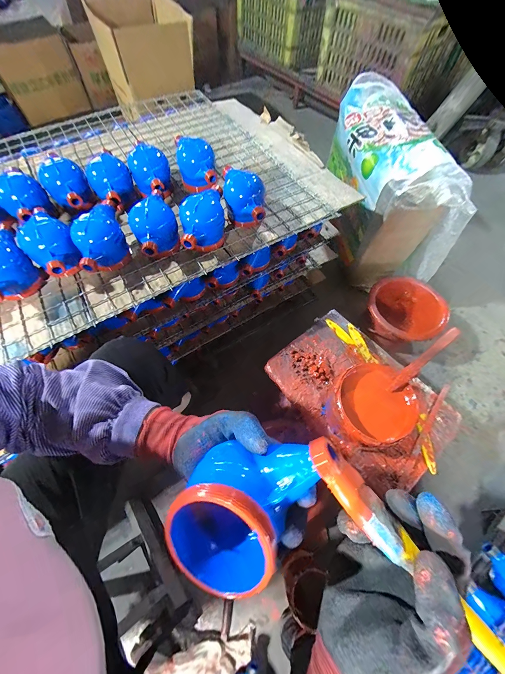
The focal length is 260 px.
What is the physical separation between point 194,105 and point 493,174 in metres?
1.480

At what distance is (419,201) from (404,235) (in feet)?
0.472

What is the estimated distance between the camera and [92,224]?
44.4 cm

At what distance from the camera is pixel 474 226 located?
1079 mm

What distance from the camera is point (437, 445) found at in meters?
0.565

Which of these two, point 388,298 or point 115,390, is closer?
point 115,390

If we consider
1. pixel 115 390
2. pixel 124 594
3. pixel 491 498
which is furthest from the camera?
pixel 491 498

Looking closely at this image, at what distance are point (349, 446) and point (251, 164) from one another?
29.21 inches

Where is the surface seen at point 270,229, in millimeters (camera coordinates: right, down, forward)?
(40, -234, 564)

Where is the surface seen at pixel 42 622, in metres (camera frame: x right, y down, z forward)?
(-0.161, 0.219, 0.198)

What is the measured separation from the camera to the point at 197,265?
1.699ft

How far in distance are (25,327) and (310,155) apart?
811 millimetres

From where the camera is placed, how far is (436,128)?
4.107 feet

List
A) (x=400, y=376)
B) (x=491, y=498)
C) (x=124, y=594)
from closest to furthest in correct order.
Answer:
(x=400, y=376)
(x=124, y=594)
(x=491, y=498)

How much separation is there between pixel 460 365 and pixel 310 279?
55.6 cm

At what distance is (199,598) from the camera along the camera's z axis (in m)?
0.559

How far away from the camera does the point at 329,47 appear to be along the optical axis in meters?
1.480

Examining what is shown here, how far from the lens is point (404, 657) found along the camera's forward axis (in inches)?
5.86

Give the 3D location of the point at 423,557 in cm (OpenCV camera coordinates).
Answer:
(10.9, 14.1, 16.4)

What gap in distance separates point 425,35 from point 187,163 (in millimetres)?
1322

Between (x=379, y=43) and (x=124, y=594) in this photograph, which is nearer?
(x=124, y=594)

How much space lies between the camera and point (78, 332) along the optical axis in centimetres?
43.2

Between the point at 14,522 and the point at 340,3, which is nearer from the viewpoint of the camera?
the point at 14,522
